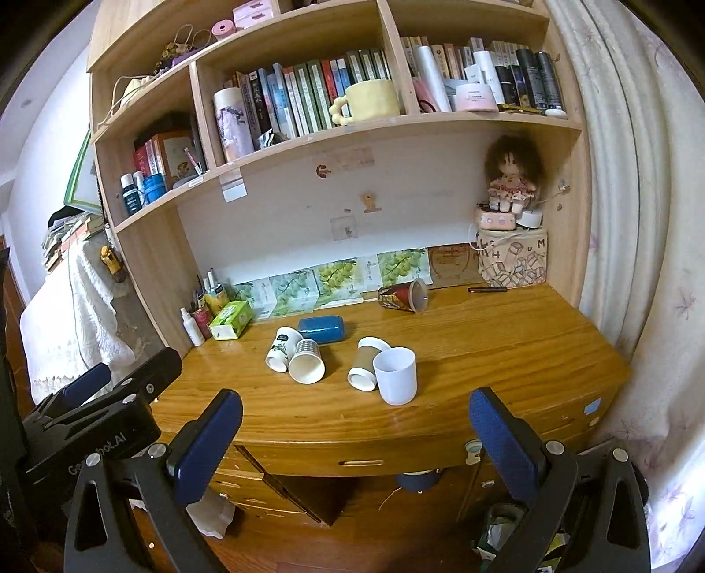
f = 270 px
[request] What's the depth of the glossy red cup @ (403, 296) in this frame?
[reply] around 644 mm
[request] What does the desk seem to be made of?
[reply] It seems to be made of wood with a glossy, yellowish-brown finish.
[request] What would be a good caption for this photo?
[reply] A robot with two grippers faces a desk scattered with cups beneath shelves of books.
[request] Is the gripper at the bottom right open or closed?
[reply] It looks open.
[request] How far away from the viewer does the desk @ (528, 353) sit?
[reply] around 460 mm
